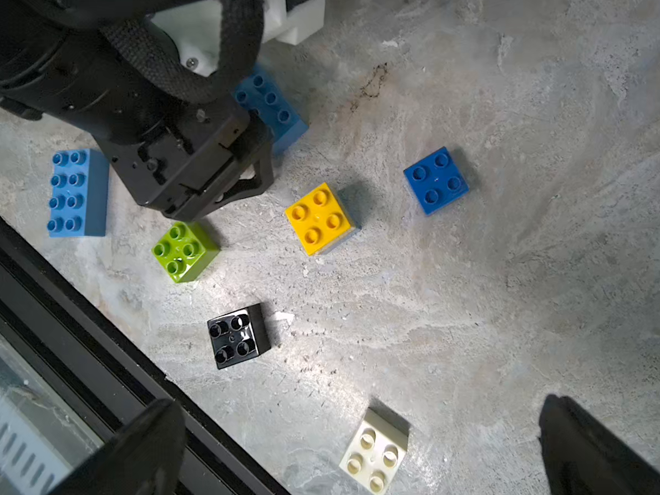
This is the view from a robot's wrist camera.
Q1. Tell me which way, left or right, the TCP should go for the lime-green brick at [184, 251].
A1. Going by the photo, left.

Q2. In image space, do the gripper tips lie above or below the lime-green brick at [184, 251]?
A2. In the shot, the gripper tips are below the lime-green brick at [184, 251].

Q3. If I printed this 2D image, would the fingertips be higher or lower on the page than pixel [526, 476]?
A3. The fingertips are higher in the 2D image.

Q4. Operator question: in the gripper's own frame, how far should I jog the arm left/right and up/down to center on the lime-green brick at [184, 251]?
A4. Go 12.1 centimeters left and 5.6 centimeters down.

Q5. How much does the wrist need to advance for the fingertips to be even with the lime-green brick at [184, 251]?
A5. I'd say 15.6 centimeters.

